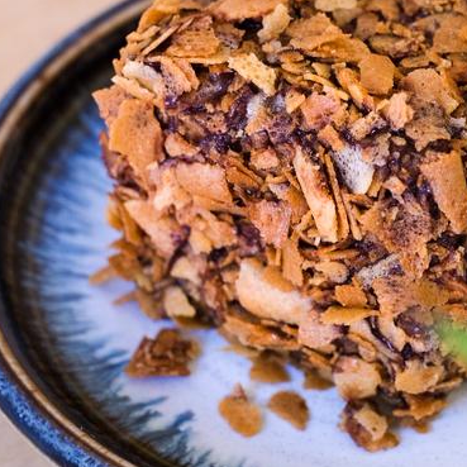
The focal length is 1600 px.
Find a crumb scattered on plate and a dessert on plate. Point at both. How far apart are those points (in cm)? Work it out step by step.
Crumb scattered on plate: at (162, 356), depth: about 23.7 cm
Dessert on plate: at (361, 146), depth: about 21.1 cm
Gap in the image plane: about 4.3 cm
Depth gap = 23.7 - 21.1 = 2.6 cm
Total distance = sqrt(gap in the image plane^2 + depth gap^2) = sqrt(4.3^2 + 2.6^2) = 5.0 cm
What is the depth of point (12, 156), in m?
0.253
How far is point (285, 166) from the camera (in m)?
0.215
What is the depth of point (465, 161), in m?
0.213
